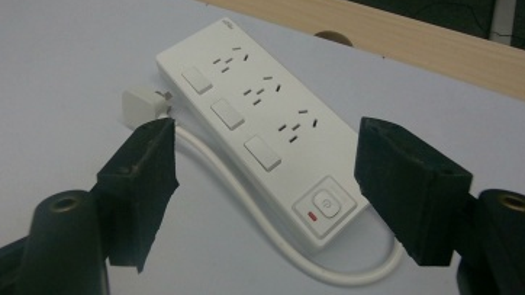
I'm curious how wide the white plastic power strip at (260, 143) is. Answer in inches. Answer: About 3.4 inches
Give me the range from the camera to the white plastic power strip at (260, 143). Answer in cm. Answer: About 24.3 centimeters
